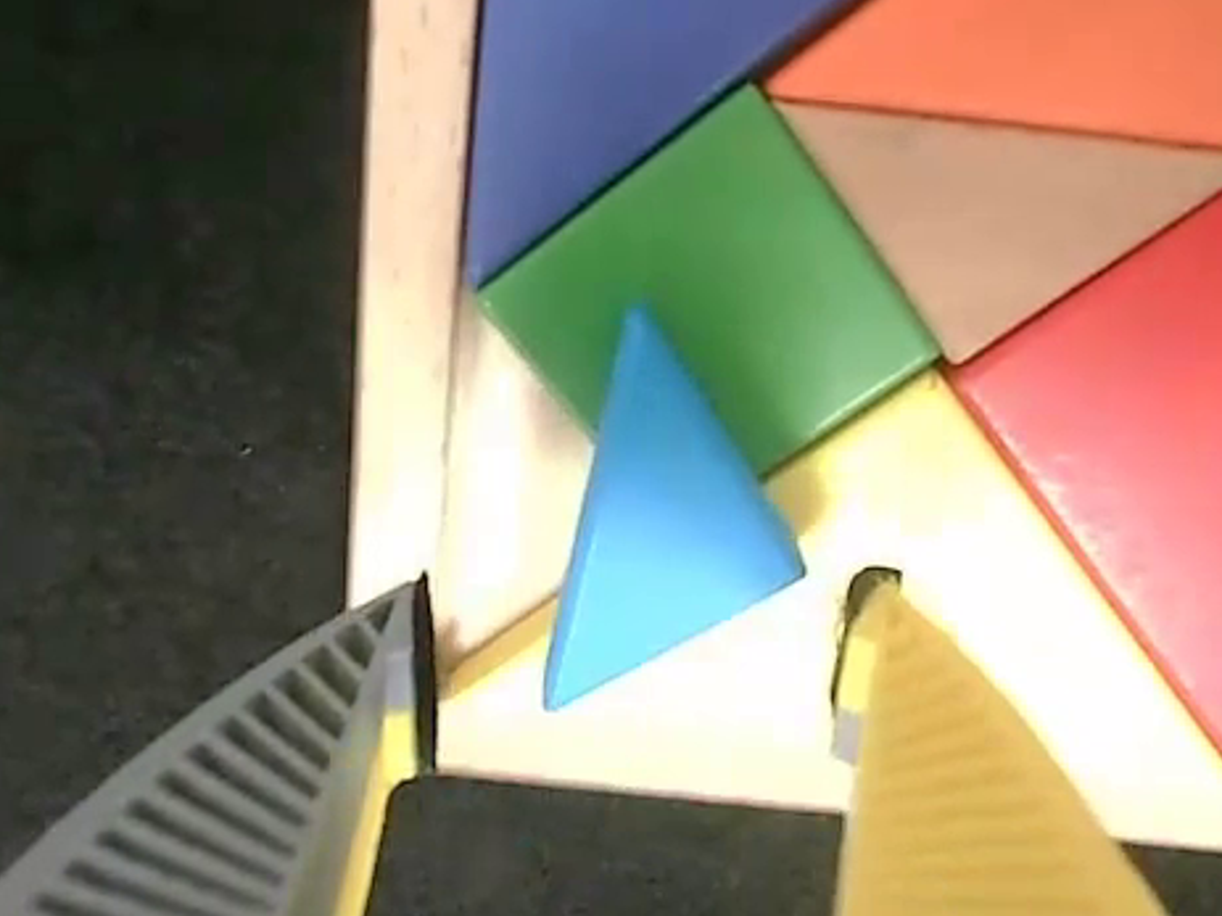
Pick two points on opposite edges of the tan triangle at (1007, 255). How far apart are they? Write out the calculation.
Real span ≈ 2.2 cm
Opposite edges: (999, 336), (1021, 129)
Span in pixels = √((1021 − 999)² + (336 − 129)²) = 208 px
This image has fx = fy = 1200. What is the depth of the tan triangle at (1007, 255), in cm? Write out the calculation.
Depth = focal length × real span ÷ span in pixels = 1200 × 2.2 ÷ 208 = 12.7 cm
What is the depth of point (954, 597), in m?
0.14
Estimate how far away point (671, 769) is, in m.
0.15
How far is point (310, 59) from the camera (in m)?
0.13
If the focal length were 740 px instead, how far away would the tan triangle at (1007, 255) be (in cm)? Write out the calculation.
Depth = focal length × real span ÷ span in pixels = 740 × 2.2 ÷ 208 = 7.8 cm
